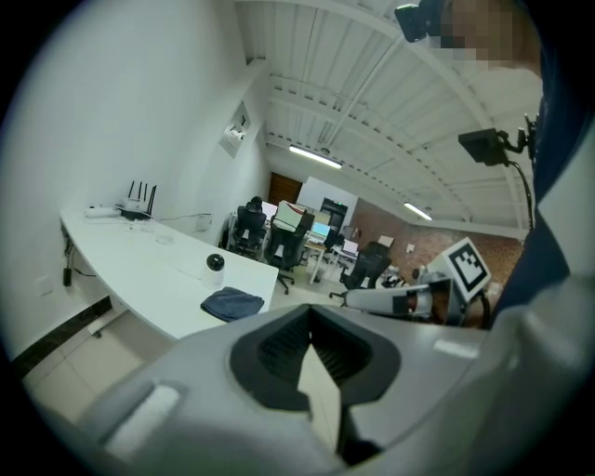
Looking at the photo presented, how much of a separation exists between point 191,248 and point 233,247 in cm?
220.2

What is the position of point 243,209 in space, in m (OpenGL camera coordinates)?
(-1.002, 0.433, -2.194)

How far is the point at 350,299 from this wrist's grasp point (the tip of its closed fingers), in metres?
0.071

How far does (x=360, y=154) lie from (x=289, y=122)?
65.59 inches

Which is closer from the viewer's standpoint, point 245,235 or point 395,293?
point 395,293

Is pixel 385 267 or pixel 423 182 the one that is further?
pixel 423 182

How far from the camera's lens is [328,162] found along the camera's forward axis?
8.976 ft

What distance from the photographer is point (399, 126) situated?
1535 millimetres

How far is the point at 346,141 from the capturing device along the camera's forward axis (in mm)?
2485

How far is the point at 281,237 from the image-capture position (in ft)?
6.107

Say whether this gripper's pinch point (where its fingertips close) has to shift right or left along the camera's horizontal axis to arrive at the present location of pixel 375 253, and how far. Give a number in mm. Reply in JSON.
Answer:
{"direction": "right", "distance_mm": 943}

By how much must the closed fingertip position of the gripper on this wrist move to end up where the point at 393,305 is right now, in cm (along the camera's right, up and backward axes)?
(9.3, -2.5, -2.2)

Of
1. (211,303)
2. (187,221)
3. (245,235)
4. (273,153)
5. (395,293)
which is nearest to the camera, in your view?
(395,293)

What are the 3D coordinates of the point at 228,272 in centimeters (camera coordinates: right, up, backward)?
(-32.3, -16.0, -54.8)

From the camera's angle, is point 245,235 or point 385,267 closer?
point 385,267

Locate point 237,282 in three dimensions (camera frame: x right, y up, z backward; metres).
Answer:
(-0.263, -0.185, -0.512)

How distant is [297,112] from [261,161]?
174.3 cm

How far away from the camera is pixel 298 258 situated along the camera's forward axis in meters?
2.000

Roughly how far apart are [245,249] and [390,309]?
281.8 centimetres

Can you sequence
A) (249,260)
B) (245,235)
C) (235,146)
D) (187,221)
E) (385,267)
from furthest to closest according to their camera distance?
(245,235)
(385,267)
(235,146)
(187,221)
(249,260)

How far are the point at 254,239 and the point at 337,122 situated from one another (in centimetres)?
236.0

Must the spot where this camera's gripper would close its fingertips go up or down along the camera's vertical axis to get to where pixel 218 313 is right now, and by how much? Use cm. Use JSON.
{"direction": "down", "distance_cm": 14.9}

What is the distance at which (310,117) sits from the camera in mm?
2103

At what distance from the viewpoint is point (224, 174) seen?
1.574 metres

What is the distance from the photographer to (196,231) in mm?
1376

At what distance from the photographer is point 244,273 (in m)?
0.597

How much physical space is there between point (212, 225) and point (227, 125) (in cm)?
126.1
